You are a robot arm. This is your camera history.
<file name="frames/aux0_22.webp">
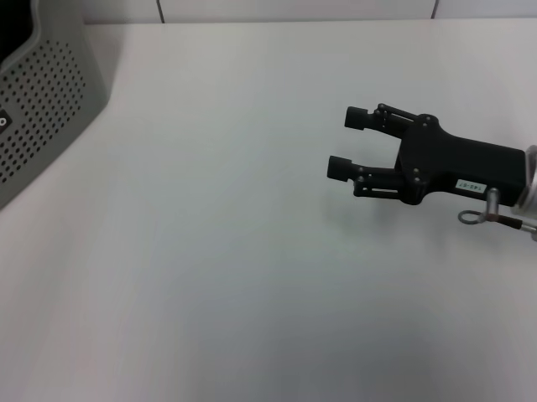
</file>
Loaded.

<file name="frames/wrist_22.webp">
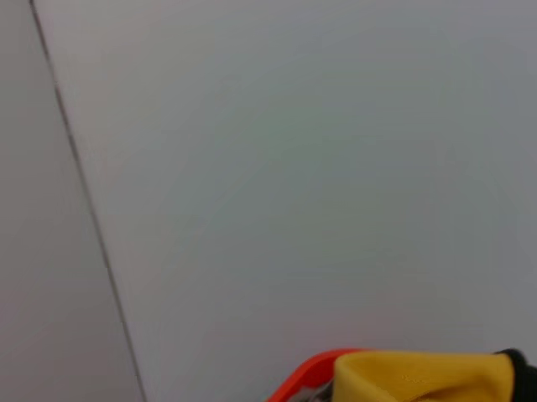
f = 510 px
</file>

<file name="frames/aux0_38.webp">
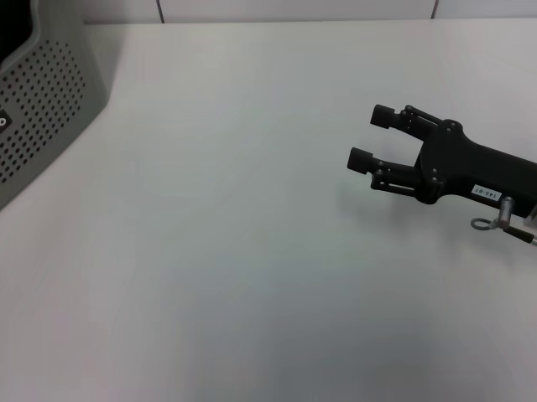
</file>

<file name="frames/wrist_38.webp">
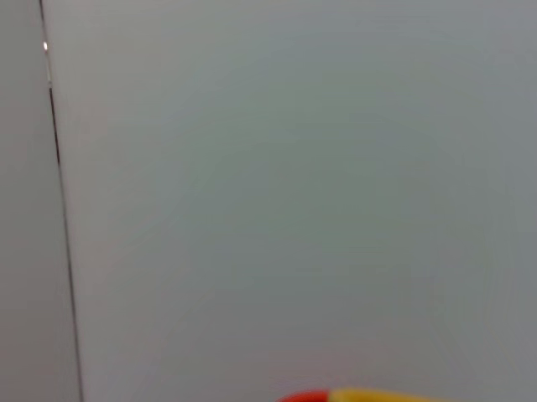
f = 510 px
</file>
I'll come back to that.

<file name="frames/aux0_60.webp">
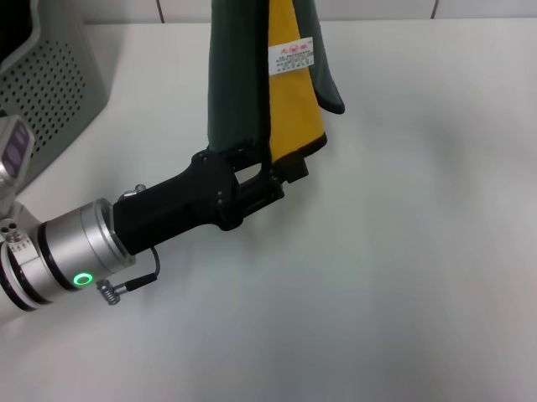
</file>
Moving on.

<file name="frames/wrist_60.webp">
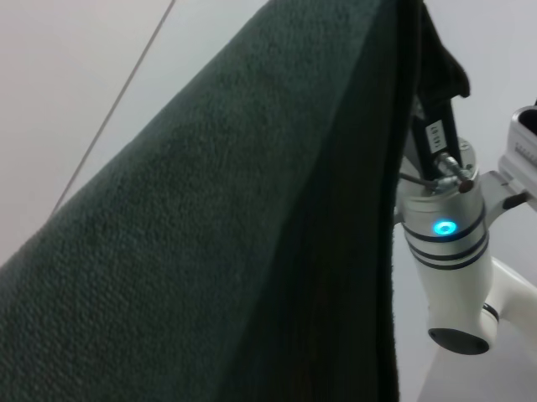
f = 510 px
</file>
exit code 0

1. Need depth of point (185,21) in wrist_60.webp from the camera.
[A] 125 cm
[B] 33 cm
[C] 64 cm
[C]
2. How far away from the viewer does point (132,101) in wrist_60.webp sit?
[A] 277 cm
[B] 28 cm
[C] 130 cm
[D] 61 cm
[D]
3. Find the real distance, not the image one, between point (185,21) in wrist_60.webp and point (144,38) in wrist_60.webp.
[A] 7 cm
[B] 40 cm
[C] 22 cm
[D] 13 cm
[A]
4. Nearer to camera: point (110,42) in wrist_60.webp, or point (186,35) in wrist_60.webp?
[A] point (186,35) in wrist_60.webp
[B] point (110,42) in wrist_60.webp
[B]
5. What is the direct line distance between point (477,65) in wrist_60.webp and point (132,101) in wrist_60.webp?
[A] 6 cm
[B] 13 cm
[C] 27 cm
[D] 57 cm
[D]
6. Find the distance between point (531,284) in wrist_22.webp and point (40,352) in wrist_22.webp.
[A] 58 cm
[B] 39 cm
[B]
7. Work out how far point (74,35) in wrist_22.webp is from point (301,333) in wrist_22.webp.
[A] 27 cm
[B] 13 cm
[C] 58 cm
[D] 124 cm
[A]
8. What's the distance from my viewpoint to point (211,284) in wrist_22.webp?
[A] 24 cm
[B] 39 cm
[B]
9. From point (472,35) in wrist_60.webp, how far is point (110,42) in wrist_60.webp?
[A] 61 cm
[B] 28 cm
[A]
